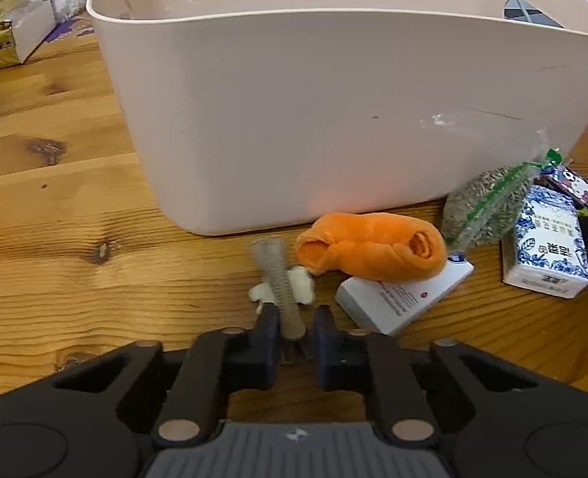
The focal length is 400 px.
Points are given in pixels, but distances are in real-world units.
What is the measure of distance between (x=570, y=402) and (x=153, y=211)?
8.06 inches

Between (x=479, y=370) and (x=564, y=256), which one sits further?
(x=564, y=256)

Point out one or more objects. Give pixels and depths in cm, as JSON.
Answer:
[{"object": "hair clip", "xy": [280, 287], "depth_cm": 16.0}, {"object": "beige tub", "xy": [350, 95], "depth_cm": 13.0}]

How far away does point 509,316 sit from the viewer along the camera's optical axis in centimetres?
17.9

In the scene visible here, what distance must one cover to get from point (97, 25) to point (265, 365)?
113 mm

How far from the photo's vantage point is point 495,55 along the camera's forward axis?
0.413ft

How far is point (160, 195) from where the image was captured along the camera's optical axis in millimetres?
172

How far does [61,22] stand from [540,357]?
1.866 ft

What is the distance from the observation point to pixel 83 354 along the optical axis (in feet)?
0.519

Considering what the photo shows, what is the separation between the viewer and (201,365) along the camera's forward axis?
0.278ft

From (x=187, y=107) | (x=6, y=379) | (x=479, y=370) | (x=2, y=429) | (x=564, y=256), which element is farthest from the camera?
(x=564, y=256)

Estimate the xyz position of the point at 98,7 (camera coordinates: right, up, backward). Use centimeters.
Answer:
(-7.6, 8.9, -12.2)

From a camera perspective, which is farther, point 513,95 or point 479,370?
point 513,95

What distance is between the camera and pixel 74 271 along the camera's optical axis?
0.183m

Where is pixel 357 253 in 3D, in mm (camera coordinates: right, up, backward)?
(26, -6, -165)

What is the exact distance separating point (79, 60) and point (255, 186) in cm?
28.7

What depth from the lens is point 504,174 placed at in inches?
6.81

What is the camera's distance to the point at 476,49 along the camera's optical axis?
0.399 feet
